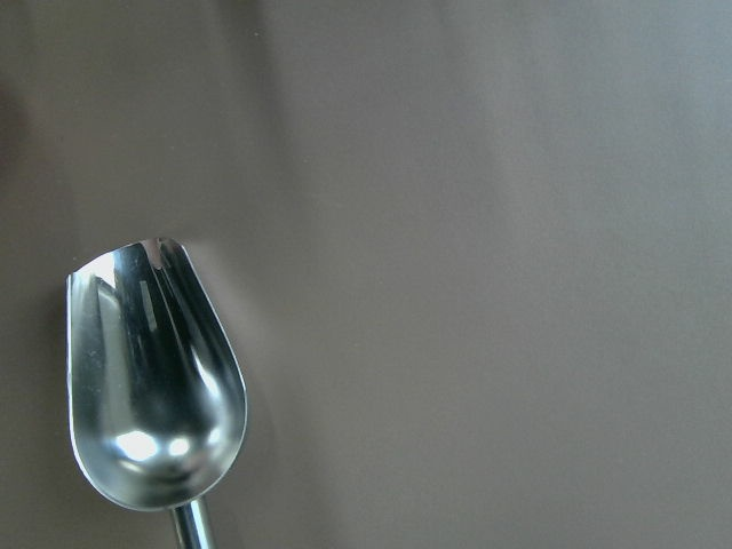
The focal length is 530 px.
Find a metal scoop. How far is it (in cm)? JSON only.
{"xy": [158, 391], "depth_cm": 29.5}
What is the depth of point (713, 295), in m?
0.318
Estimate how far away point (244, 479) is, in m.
0.322
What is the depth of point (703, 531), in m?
0.322
